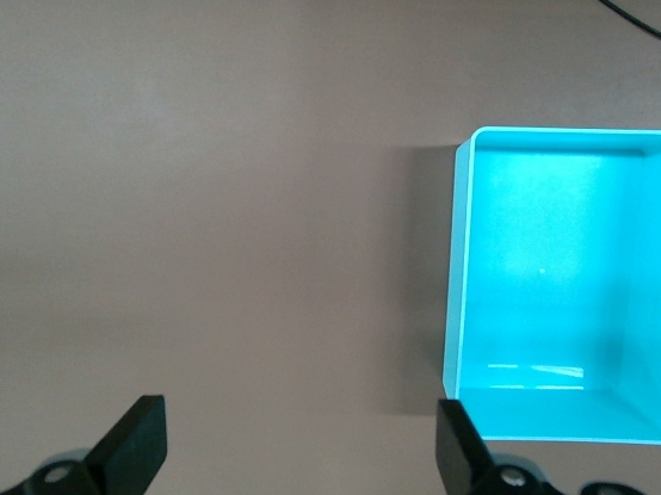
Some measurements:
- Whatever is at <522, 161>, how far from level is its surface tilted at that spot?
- 1 degree
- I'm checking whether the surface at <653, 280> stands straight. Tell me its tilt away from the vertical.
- 0 degrees
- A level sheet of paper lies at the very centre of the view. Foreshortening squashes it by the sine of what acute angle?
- 81 degrees
